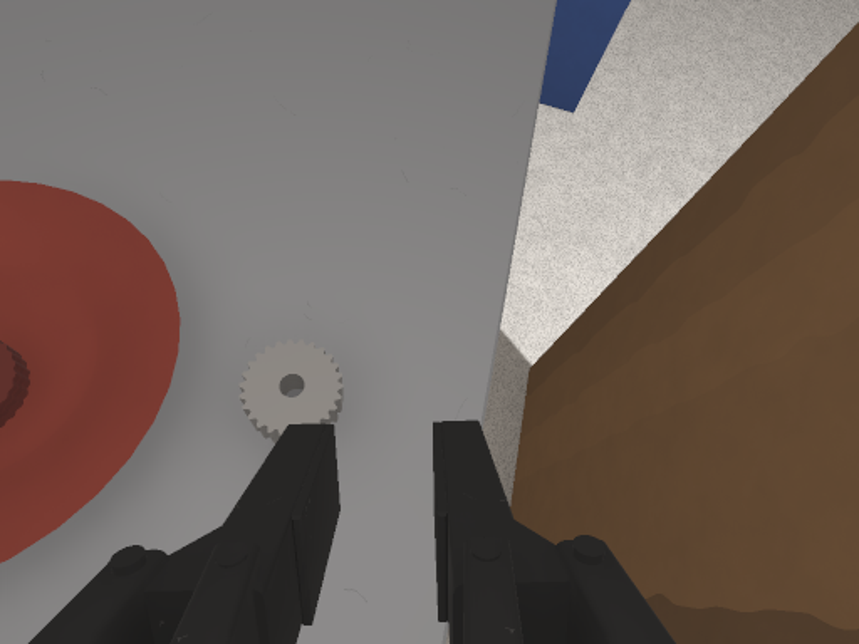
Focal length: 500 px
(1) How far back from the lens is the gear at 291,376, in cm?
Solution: 22.7
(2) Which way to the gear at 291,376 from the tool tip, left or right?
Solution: left
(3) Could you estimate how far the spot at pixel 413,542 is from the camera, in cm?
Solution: 22.2
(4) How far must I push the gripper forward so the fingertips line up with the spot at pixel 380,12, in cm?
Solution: 32.0
